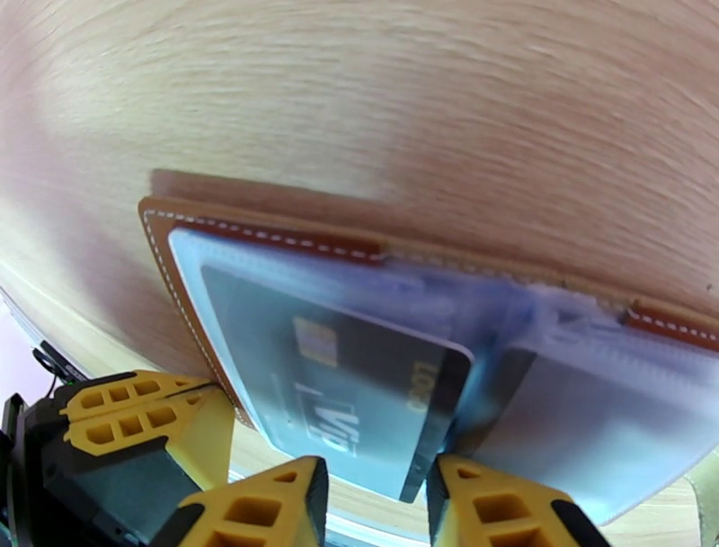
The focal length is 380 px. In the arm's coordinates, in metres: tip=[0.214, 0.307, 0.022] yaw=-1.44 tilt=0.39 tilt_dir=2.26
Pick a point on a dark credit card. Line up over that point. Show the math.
Dark credit card: pixel (341, 378)
Going straight down, the gripper lands at: (385, 455)
Error right in the picture ≈ -0.010 m
Error up in the picture ≈ 0.031 m
Picture right, in the arm's axes = (cos(yaw), sin(yaw)) = (cos(-1.44), sin(-1.44)) = (0.130, -0.991)
Picture up, in the arm's axes = (-sin(yaw), cos(yaw)) = (0.991, 0.130)
Move = error right * picture right + error up * picture up = -0.010 * (0.130, -0.991) + 0.031 * (0.991, 0.130) = (0.029, 0.014) m
Goal = tip + move = (0.214, 0.307) + (0.029, 0.014) = (0.243, 0.321) m
Length of the move = sqrt(0.029^2 + 0.014^2) = 0.032 m
Already lined up (within 0.02 m)? 0.032 >= 0.02, so no
